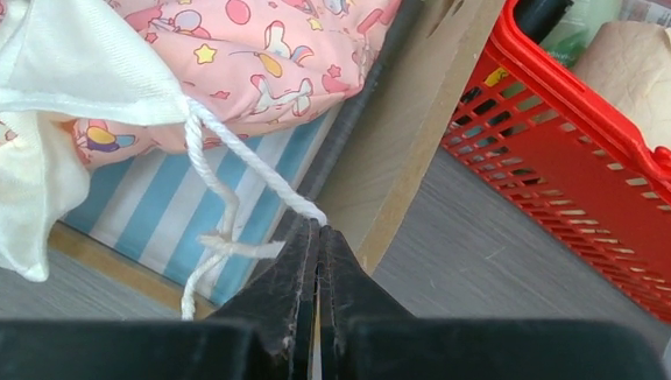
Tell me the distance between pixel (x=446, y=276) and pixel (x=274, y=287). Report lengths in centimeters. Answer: Looks like 45.4 centimeters.
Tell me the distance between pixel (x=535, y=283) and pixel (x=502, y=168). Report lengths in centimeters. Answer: Looks like 15.3 centimeters.
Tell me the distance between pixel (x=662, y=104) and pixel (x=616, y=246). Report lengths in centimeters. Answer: Looks like 16.0 centimeters.
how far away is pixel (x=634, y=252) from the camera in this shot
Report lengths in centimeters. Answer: 45.8 centimeters or so.
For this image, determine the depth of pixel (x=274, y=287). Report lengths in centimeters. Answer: Its depth is about 9.4 centimeters.
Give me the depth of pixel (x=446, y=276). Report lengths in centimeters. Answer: Depth: 52.5 centimeters.
